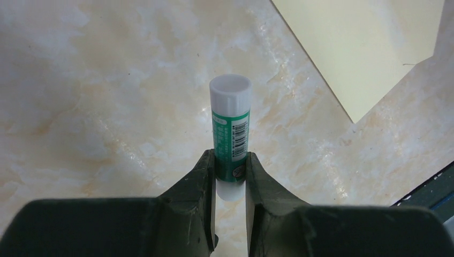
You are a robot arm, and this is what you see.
<question>Depth to the green printed label, please. I need it in inches. Round it.</question>
<answer>4 inches</answer>
<question>Is the breadth of the green printed label smaller than 1.1 inches? Write 1 for yes and 0 for no.</question>
<answer>1</answer>
<question>How far from the camera would you say the whiter sheet is, in inches? Round it.</question>
<answer>10 inches</answer>
